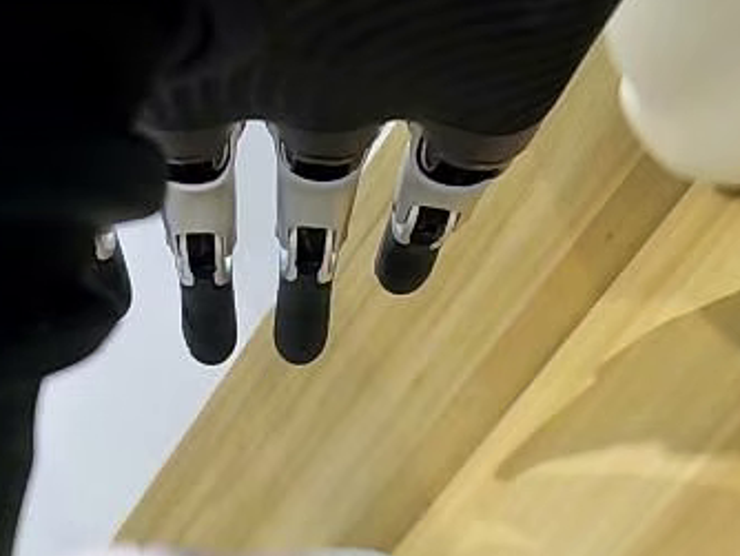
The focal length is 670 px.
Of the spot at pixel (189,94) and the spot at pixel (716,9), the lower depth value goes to the spot at pixel (189,94).
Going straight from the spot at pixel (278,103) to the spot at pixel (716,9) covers 0.083 metres.
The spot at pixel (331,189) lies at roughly 0.115 metres from the camera.
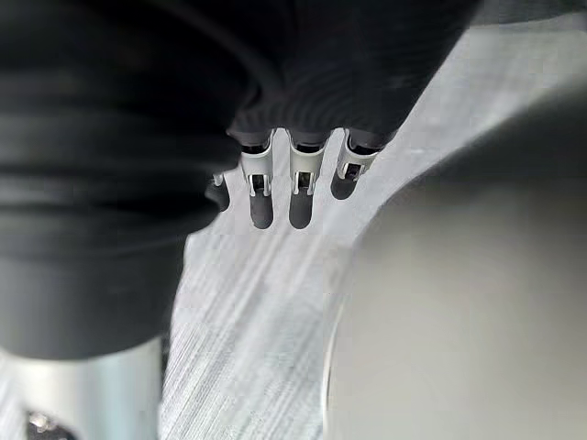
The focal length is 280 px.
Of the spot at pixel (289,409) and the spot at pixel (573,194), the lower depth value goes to the spot at pixel (573,194).
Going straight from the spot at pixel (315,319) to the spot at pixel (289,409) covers 0.182 metres.
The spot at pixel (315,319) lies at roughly 0.559 metres from the camera.
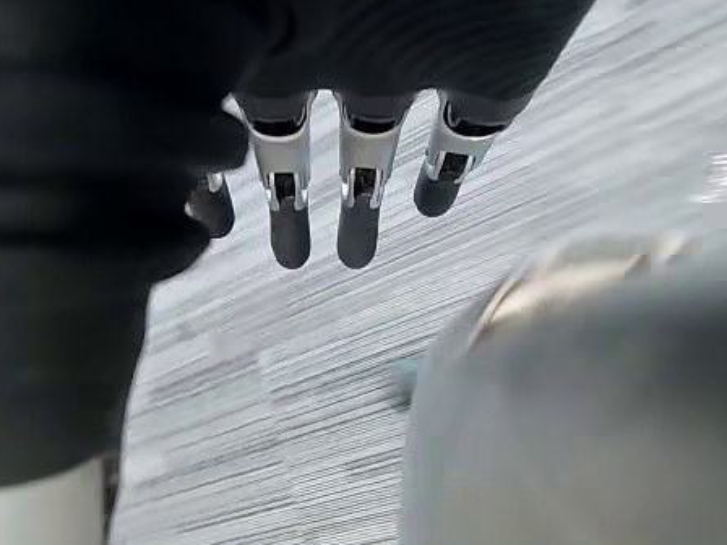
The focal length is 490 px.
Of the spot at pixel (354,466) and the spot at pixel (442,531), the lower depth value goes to the spot at pixel (442,531).
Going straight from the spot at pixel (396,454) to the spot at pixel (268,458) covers 0.180 metres.
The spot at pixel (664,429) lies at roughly 0.128 metres from the camera.
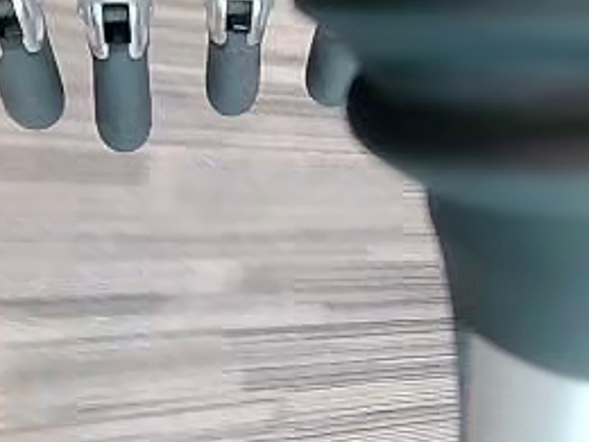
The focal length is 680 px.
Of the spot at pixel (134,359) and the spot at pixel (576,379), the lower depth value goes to the spot at pixel (576,379).
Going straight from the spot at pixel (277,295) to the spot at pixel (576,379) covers 0.580 metres.
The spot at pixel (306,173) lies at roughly 0.657 metres from the camera.
